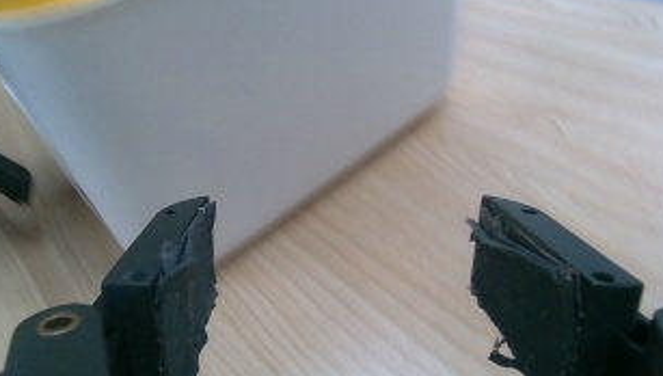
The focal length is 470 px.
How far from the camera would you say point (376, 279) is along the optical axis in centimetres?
23.1

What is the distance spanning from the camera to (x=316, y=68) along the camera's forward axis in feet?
0.760

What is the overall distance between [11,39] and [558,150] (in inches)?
11.02

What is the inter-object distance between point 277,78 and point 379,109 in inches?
3.29

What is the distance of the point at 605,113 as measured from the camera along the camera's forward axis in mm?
312

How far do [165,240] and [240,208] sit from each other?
154mm

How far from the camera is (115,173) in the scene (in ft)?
0.614

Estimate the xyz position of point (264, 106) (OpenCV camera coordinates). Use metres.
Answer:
(-0.032, -0.038, 0.219)

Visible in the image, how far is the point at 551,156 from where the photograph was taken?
0.937ft

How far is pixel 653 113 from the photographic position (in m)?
0.307

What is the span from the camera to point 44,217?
29.4 cm

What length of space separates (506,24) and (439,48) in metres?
0.156

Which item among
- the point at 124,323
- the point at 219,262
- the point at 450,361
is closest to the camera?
the point at 124,323

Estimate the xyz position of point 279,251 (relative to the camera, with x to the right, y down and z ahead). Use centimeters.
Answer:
(-2.8, 3.4, 25.1)

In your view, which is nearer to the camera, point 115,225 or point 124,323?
point 124,323

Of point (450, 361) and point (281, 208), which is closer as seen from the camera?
point (450, 361)

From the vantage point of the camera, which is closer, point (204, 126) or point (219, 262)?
point (204, 126)

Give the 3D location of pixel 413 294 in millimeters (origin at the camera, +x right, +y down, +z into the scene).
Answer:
(38, 51, 223)

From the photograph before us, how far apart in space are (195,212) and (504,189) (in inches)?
8.51

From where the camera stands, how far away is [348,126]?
268 mm

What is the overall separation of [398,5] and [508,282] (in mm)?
201

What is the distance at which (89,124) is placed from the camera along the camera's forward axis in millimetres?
171

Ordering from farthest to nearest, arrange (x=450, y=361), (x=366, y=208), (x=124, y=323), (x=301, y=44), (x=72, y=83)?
1. (x=366, y=208)
2. (x=301, y=44)
3. (x=450, y=361)
4. (x=72, y=83)
5. (x=124, y=323)
